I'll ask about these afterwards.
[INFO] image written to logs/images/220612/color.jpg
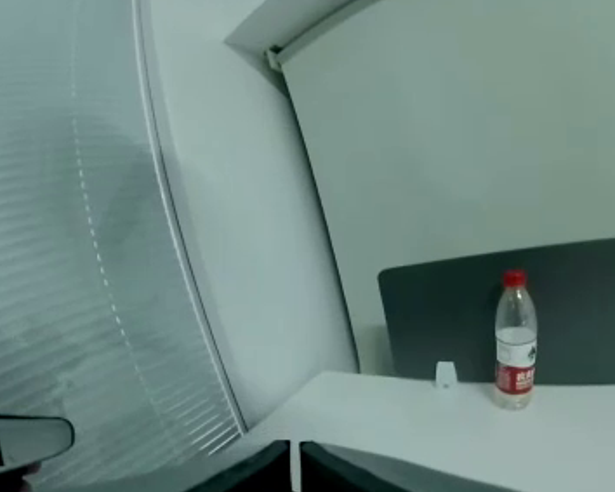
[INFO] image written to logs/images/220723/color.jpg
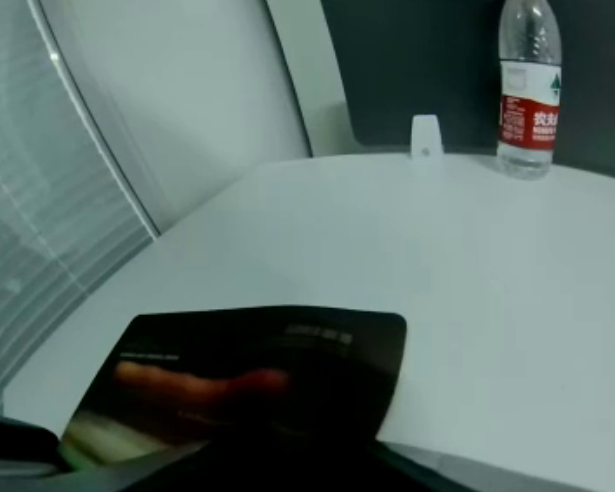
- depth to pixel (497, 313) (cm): 13.0
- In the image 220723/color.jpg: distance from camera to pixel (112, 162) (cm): 35.4
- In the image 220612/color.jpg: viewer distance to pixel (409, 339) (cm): 47.5
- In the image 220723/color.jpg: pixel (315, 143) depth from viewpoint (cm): 65.3
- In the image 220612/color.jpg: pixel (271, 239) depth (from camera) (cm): 66.9
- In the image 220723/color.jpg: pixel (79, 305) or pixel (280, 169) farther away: pixel (280, 169)
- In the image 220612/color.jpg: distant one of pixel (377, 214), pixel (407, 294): pixel (377, 214)
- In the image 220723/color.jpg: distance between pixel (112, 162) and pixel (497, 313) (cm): 49.8
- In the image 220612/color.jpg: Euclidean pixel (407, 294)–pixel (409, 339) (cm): 9.3
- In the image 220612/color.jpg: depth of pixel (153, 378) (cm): 38.5
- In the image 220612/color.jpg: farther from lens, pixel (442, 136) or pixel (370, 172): pixel (370, 172)
